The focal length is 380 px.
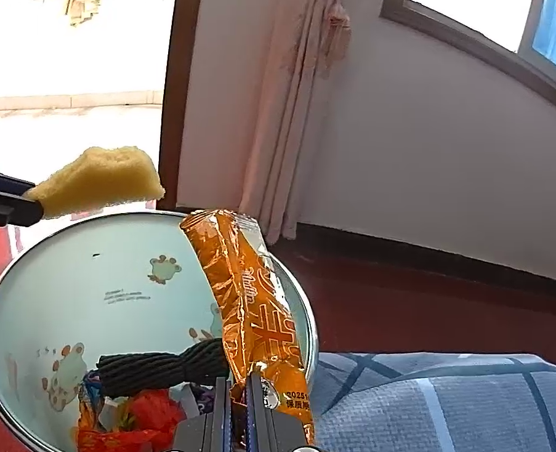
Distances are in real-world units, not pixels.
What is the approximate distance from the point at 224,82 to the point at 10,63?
2.251 m

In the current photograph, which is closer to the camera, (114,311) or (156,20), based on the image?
(114,311)

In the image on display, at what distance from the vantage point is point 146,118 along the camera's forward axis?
2.392 meters

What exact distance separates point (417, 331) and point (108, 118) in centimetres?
221.7

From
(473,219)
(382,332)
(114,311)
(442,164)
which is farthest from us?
(473,219)

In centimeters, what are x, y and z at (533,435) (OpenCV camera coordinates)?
(18.1, 12.9, 18.5)

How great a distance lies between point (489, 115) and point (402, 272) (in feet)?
2.342

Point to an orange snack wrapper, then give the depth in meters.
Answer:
(249, 313), 0.141 meters

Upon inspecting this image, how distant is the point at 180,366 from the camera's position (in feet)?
1.051

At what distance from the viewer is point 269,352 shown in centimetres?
13.0

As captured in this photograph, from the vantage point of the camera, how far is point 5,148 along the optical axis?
5.793 ft

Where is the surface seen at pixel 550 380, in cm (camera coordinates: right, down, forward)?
(22.6, 10.9, 23.0)

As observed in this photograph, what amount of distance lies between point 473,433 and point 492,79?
4.212 ft

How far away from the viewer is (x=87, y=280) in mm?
298

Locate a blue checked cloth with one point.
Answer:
[452,442]

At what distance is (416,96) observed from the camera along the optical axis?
44.25 inches

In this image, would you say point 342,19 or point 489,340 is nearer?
point 342,19

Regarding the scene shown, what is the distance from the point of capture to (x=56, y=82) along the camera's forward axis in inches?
91.06

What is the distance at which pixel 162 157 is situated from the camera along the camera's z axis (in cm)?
116.3

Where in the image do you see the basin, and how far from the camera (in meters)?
[52,282], 0.264 meters
